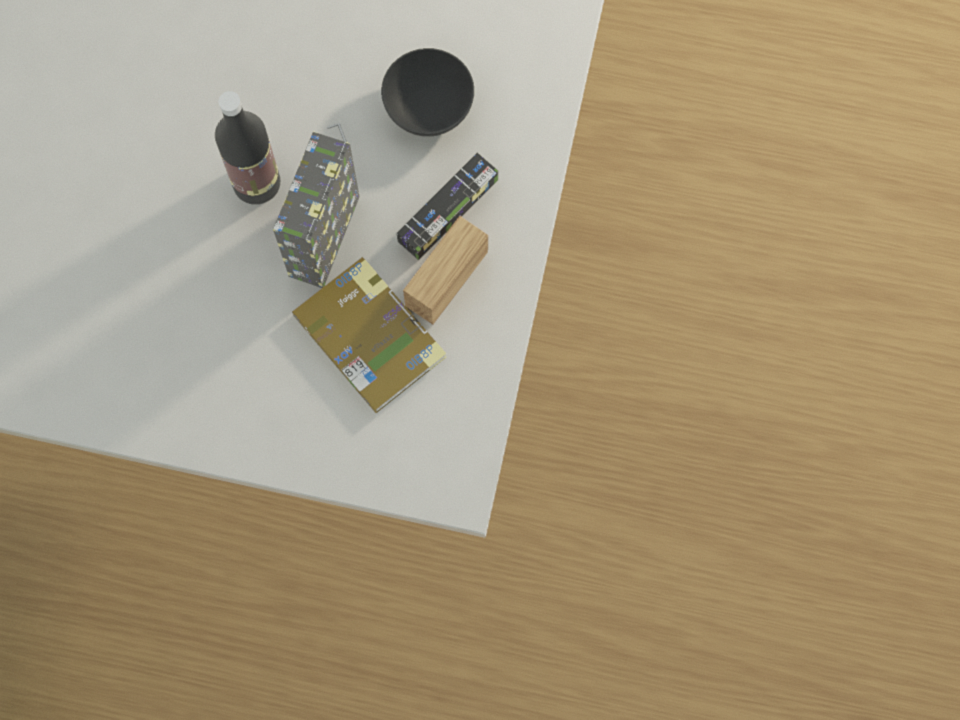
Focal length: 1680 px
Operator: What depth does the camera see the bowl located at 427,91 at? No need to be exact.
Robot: Roughly 2.7m from the viewpoint.
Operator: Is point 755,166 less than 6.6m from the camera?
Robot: Yep
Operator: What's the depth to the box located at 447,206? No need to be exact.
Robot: I'd say 2.6m.
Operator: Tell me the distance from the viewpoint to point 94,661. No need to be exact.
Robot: Close to 3.3m.
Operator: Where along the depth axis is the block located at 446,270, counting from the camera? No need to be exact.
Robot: About 2.5m.
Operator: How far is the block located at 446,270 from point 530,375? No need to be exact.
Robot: Somewhere around 1.0m.
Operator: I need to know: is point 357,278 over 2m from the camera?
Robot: Yep
